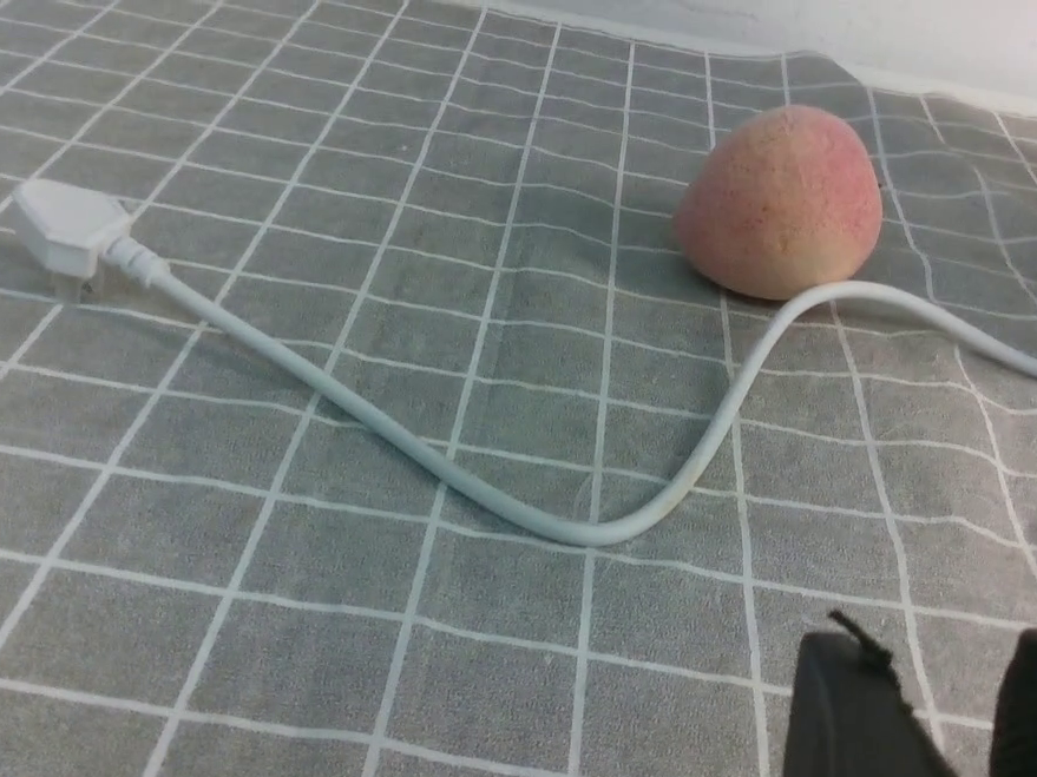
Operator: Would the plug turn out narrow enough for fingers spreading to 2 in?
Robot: Yes.
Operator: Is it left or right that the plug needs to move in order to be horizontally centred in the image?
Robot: right
